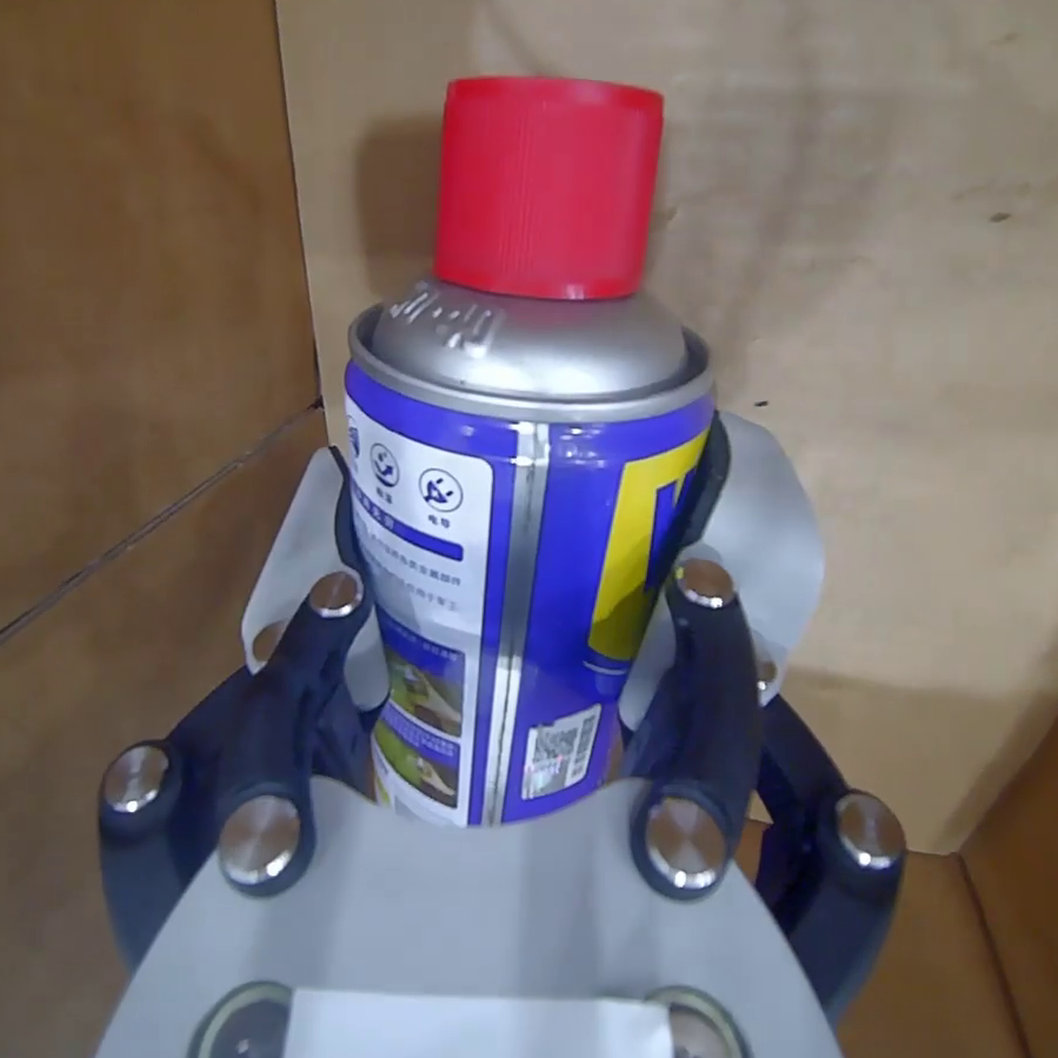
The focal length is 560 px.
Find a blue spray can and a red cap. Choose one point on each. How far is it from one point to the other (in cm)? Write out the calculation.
Blue spray can: at (525, 559), depth ≈ 8.5 cm
Red cap: at (544, 192), depth ≈ 7.8 cm
Offset in the image plane ≈ 5.3 cm
Depth offset = 8.5 − 7.8 = 0.7 cm
Total distance = √(offset in the image plane² + depth offset²) = √(5.3² + 0.7²) = 5.3 cm
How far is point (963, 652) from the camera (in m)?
0.14
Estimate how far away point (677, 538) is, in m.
0.10
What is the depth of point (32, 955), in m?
0.08
